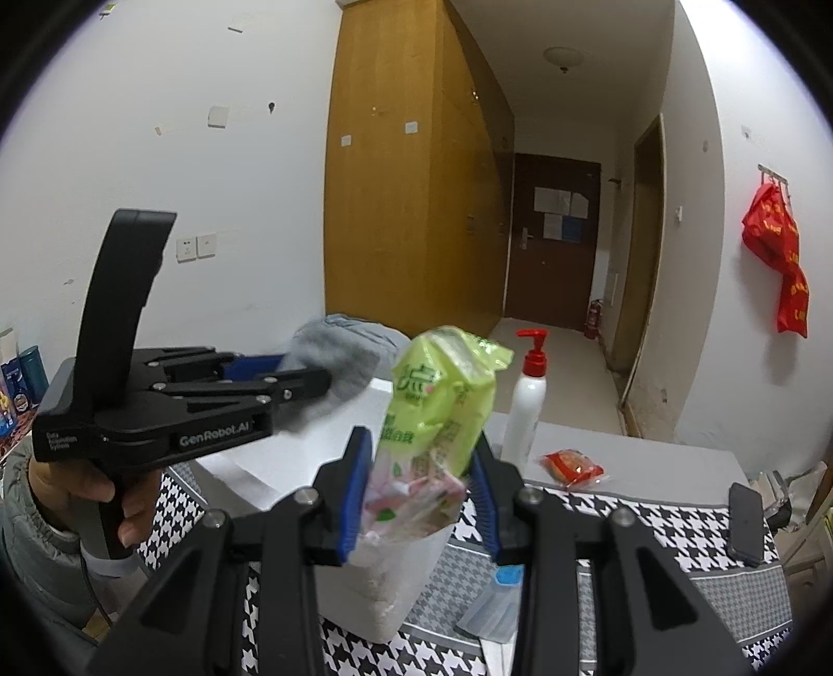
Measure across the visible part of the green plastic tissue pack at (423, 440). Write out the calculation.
Physical span ~ 3.0 cm
Endpoints: (382, 426), (470, 457)
Apparent span = sqrt((470 - 382)**2 + (457 - 426)**2) = 93 px
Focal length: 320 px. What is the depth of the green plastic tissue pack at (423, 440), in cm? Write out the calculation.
Distance = focal length * physical span / apparent span = 320 * 3.0 / 93 = 10.3 cm
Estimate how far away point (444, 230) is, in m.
1.552
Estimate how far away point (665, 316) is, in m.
1.375
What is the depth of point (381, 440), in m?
0.099
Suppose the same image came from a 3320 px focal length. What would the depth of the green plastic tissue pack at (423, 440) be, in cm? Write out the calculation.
Distance = focal length * physical span / apparent span = 3320 * 3.0 / 93 = 107.1 cm
